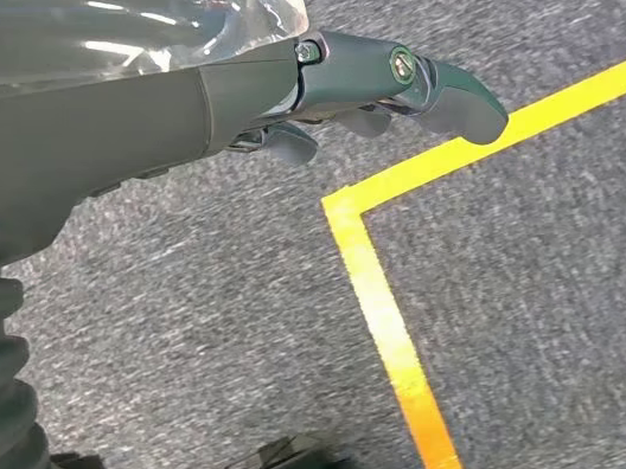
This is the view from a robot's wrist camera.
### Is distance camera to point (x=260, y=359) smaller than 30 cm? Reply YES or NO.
NO.

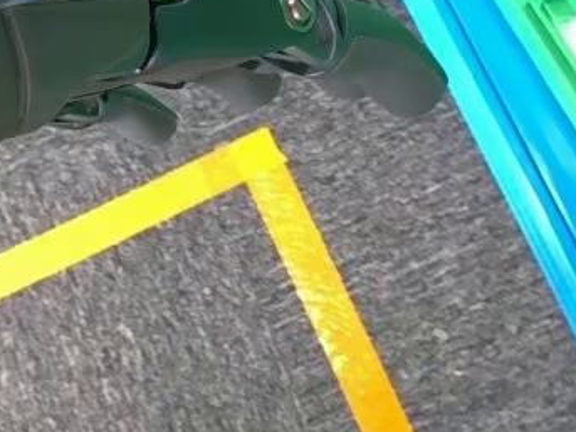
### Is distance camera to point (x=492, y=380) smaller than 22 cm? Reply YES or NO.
NO.

